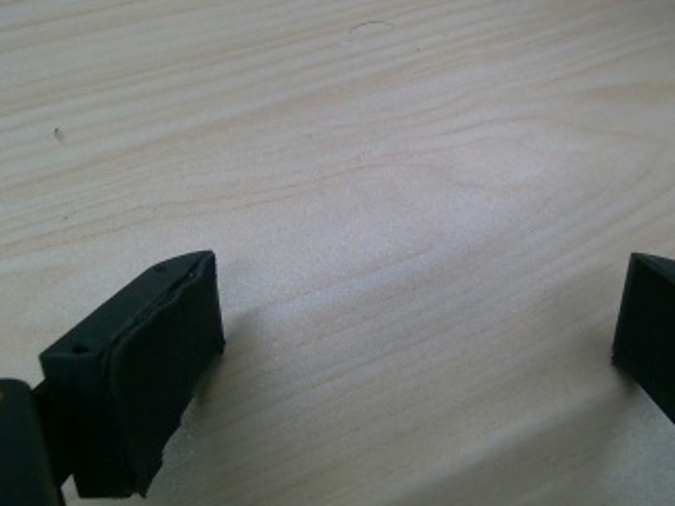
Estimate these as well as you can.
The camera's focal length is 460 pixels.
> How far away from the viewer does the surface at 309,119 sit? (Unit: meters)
0.131
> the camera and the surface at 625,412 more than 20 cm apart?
no
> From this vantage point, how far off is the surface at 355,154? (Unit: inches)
4.9
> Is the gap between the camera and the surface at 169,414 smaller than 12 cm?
yes
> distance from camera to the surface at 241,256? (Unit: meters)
0.112
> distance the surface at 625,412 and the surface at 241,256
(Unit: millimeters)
90
